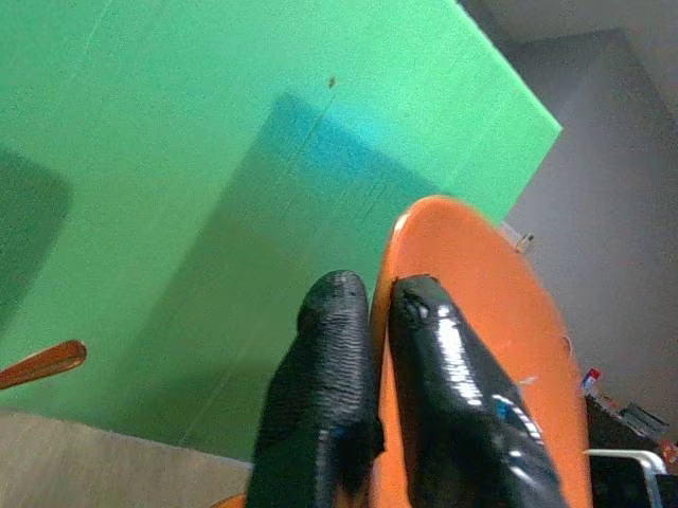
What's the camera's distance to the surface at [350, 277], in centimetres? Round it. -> 9 centimetres
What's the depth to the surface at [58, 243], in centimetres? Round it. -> 31 centimetres
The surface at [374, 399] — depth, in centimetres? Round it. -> 6 centimetres
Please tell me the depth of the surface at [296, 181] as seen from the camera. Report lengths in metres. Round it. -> 0.37 metres
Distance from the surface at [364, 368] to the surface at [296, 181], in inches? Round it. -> 13 inches
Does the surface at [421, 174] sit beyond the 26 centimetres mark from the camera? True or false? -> true
